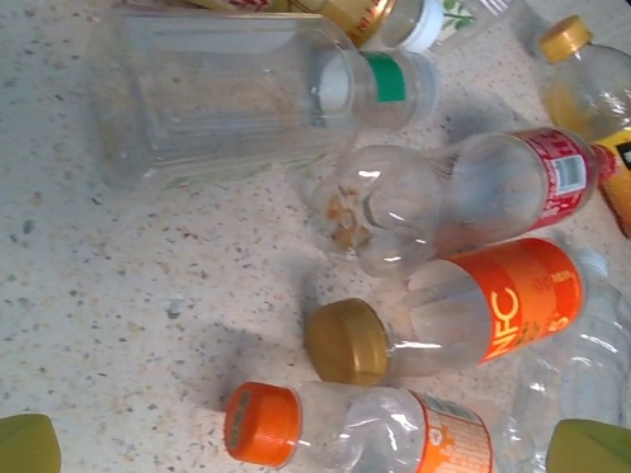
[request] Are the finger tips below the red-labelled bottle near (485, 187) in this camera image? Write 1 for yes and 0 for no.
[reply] 1
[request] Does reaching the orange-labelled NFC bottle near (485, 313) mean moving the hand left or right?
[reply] right
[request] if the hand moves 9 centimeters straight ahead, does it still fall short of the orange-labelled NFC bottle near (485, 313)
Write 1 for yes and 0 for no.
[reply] 1
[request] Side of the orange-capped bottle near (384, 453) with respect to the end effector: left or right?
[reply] right
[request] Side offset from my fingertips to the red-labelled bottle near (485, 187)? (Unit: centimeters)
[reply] right: 9.4 centimeters
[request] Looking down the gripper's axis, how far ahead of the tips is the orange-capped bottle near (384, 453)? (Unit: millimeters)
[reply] 72 millimeters
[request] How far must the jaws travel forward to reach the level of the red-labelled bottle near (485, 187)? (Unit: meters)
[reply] 0.177 meters
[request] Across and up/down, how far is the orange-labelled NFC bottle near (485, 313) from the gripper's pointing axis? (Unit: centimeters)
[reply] right: 8.6 centimeters, then down: 5.3 centimeters
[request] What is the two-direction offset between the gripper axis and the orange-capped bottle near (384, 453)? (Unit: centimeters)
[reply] right: 3.3 centimeters, then down: 8.2 centimeters
